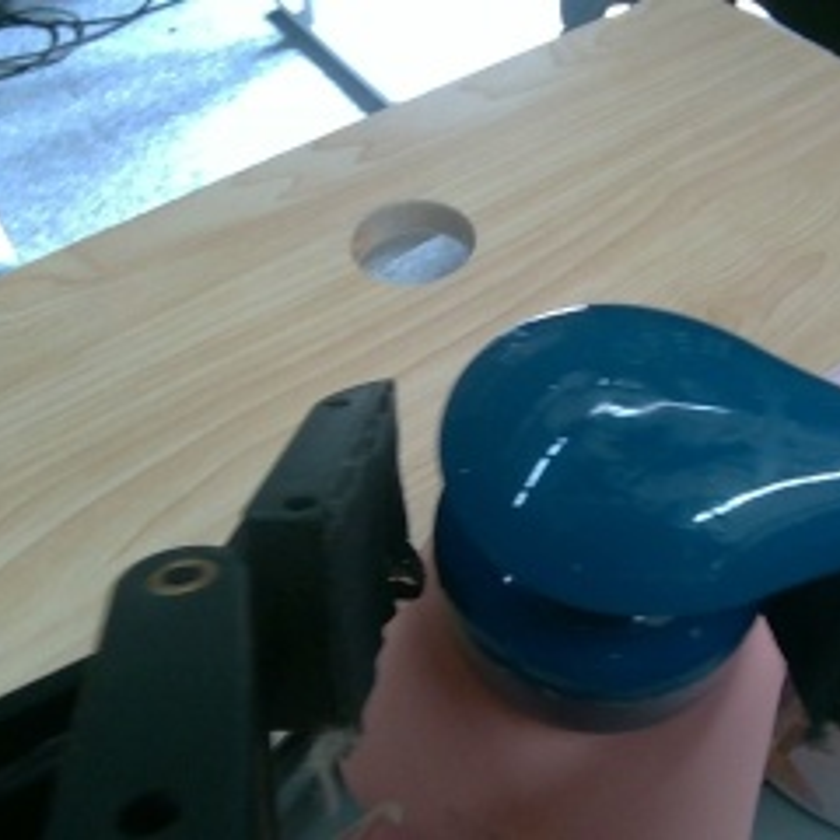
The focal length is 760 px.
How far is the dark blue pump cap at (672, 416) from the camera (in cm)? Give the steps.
Physical size: about 3.5 cm
Opposite edges: (620, 306), (759, 600)
Apparent size = sqrt((759 - 620)^2 + (600 - 306)^2) = 325 px
Depth = focal length * physical size / apparent size = 760 * 3.5 / 325 = 8.2 cm
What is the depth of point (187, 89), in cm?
142.6
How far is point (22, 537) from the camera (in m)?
0.23
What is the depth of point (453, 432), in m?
0.08
